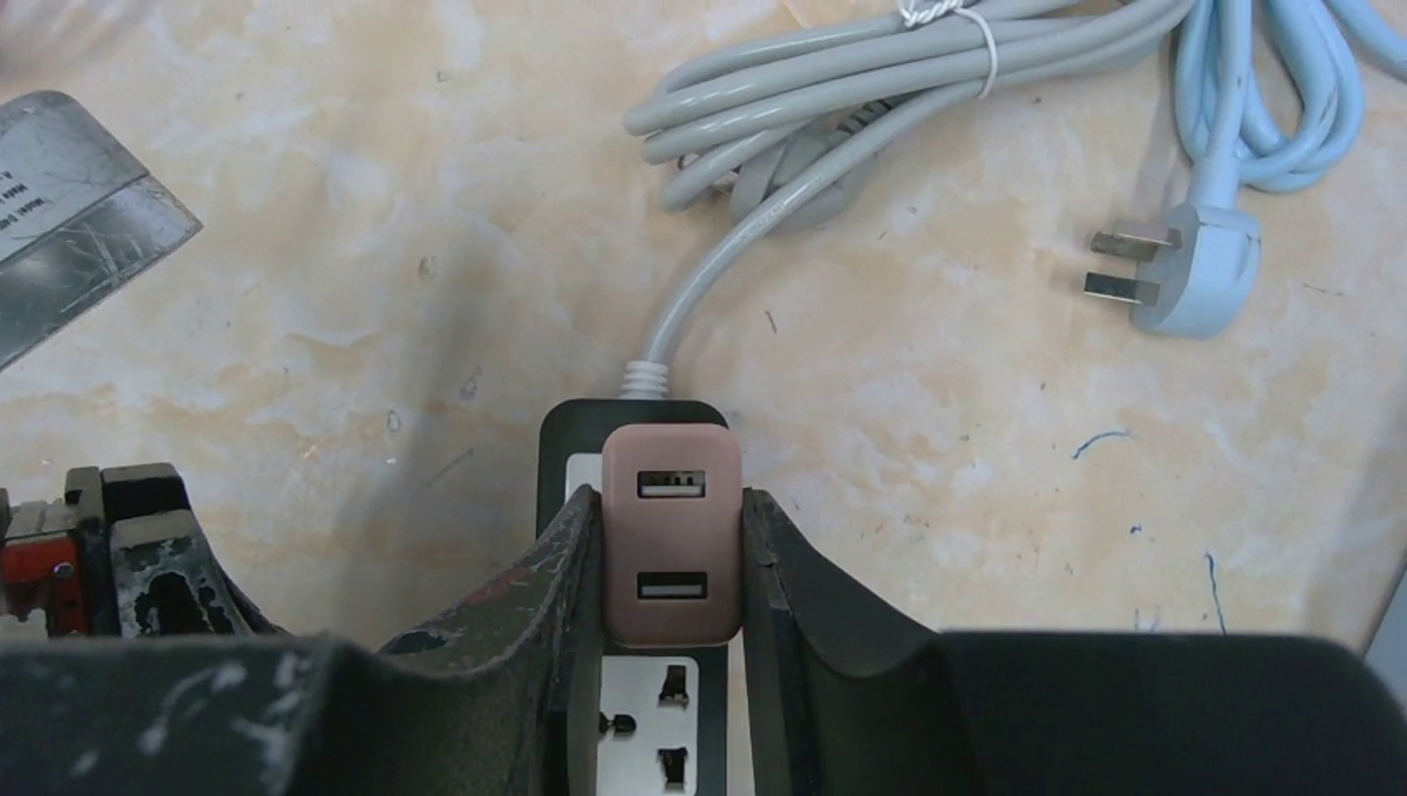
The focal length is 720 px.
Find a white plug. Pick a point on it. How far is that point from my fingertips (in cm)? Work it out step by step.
Where the fingertips would meet: at (684, 501), depth ≈ 14.9 cm
White plug: at (1193, 256), depth ≈ 18.6 cm
Forward = object depth − fingertip depth = 18.6 − 14.9 = 3.7 cm
Right of the fingertips ≈ 13.2 cm
Down from the fingertips ≈ -5.9 cm
Straight-line distance = √(forward² + right² + down²) = √(3.7² + 13.2² + (-5.9)²) = 14.9 cm
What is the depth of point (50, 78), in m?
0.22
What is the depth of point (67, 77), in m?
0.22
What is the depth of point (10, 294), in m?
0.09
